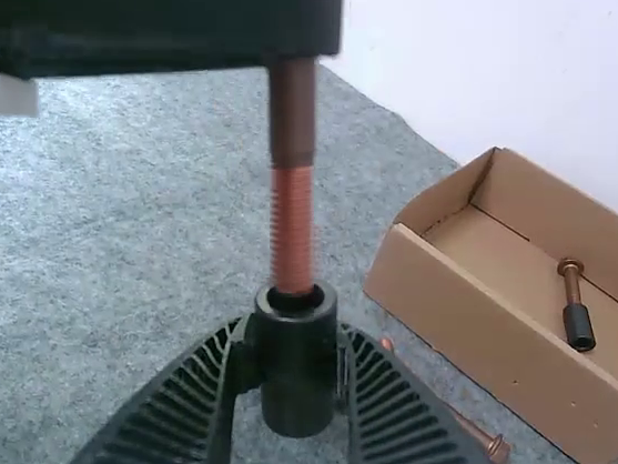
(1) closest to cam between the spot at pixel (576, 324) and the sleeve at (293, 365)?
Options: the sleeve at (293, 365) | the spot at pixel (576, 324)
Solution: the sleeve at (293, 365)
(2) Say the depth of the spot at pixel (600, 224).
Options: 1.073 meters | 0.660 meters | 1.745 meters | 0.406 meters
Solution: 0.406 meters
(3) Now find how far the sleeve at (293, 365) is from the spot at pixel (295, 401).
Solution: 0.012 meters
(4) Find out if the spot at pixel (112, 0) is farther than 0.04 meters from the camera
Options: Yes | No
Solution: Yes
